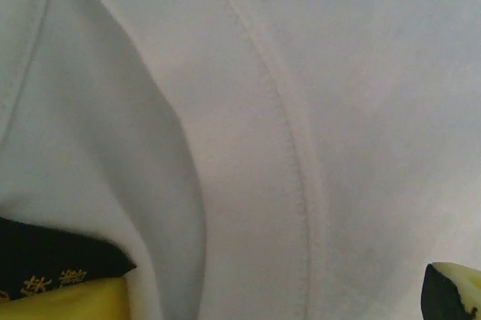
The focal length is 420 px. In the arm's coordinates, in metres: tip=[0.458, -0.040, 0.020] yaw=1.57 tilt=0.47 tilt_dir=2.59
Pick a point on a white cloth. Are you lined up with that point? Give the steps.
White cloth: pixel (377, 58)
Where the gripper would land: (266, 274)
Gap right in the image ≈ 0.029 m
Gap up in the image ≈ 0.052 m
Image right, in the arm's axes = (cos(yaw), sin(yaw)) = (cos(1.57), sin(1.57)) = (0.001, 1.000)
Image up, in the arm's axes = (-sin(yaw), cos(yaw)) = (-1.000, 0.001)
Move = gap right × image right + gap up × image up = 0.029 × (0.001, 1.000) + 0.052 × (-1.000, 0.001) = (-0.052, 0.029) m
Target = tip + move = (0.458, -0.040) + (-0.052, 0.029) = (0.406, -0.011) m
Length of the move = √((-0.052)² + 0.029²) = 0.060 m
Lined up (within 0.02 m)? 0.060 ≥ 0.02, so no
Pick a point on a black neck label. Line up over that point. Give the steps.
Black neck label: pixel (2, 260)
Where the gripper would land: (266, 274)
Gap right in the image ≈ -0.057 m
Gap up in the image ≈ 0.010 m
Image right, in the arm's axes = (cos(yaw), sin(yaw)) = (cos(1.57), sin(1.57)) = (0.001, 1.000)
Image up, in the arm's axes = (-sin(yaw), cos(yaw)) = (-1.000, 0.001)
Move = gap right × image right + gap up × image up = -0.057 × (0.001, 1.000) + 0.010 × (-1.000, 0.001) = (-0.010, -0.057) m
Target = tip + move = (0.458, -0.040) + (-0.010, -0.057) = (0.448, -0.097) m
Length of the move = √((-0.010)² + (-0.057)²) = 0.058 m
Lined up to begin with (within 0.02 m)? 0.058 ≥ 0.02, so no
